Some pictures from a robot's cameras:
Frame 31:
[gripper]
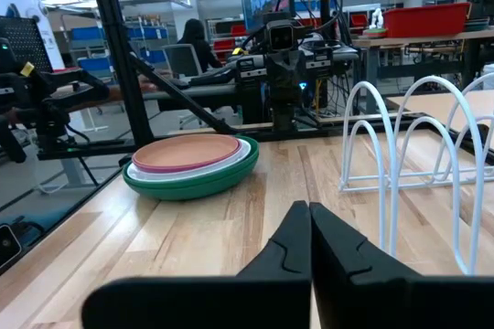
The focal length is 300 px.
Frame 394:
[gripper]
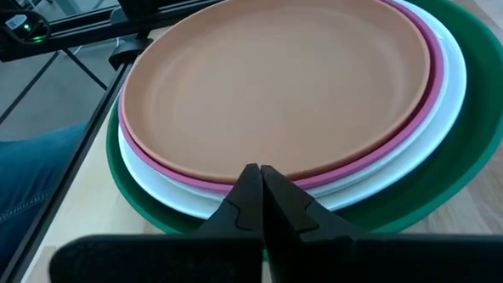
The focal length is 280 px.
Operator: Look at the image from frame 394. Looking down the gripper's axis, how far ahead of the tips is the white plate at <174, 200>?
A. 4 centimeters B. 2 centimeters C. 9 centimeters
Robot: B. 2 centimeters
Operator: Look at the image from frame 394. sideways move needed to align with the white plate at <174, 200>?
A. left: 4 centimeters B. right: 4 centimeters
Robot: A. left: 4 centimeters
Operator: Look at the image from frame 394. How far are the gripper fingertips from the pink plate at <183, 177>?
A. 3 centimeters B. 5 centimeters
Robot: B. 5 centimeters
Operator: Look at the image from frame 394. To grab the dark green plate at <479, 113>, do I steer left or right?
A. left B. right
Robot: B. right
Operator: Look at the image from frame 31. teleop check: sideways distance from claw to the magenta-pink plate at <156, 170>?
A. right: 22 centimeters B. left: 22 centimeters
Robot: B. left: 22 centimeters
